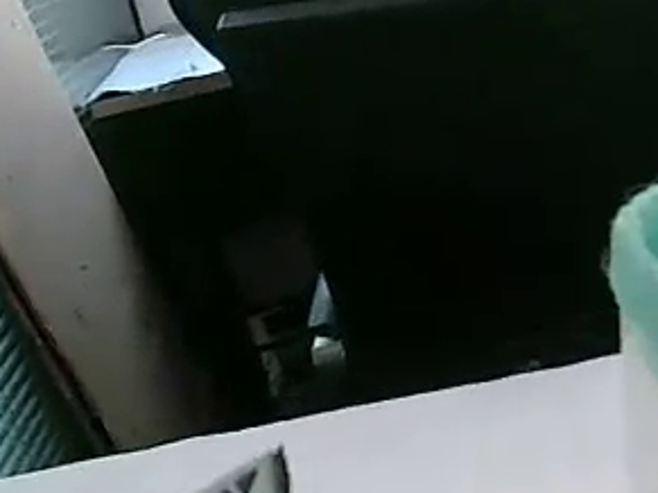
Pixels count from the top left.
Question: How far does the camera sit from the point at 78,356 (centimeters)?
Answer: Roughly 135.8 centimeters

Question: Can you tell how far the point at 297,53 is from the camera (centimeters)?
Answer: Roughly 62.2 centimeters

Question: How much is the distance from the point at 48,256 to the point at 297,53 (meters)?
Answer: Roughly 0.821 meters

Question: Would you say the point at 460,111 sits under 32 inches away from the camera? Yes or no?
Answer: Yes

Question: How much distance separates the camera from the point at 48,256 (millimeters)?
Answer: Roughly 1354 millimeters

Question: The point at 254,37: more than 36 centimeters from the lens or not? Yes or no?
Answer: Yes

